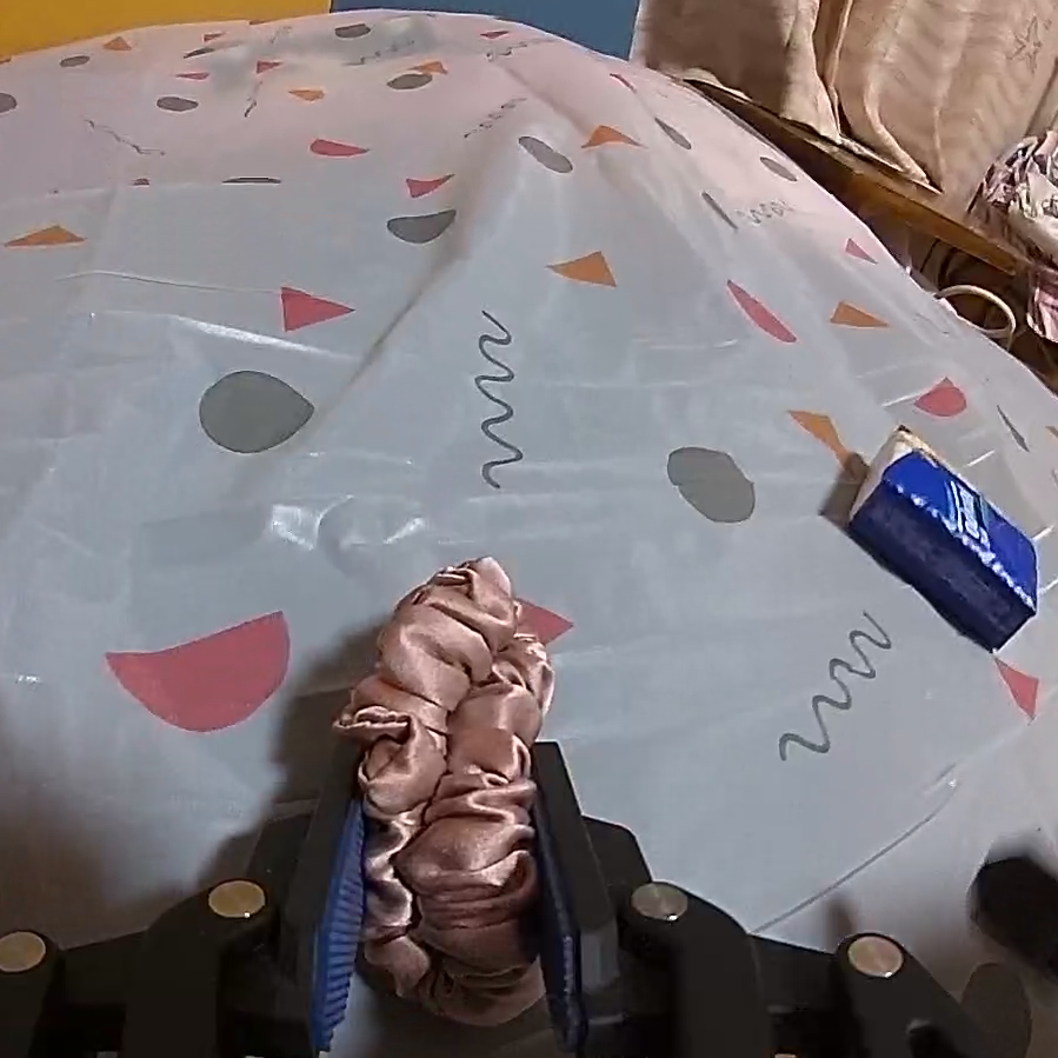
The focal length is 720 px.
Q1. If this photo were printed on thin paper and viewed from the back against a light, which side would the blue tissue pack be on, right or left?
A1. Left

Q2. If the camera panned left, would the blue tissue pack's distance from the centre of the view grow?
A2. Yes

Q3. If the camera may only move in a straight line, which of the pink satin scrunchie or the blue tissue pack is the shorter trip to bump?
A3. The pink satin scrunchie

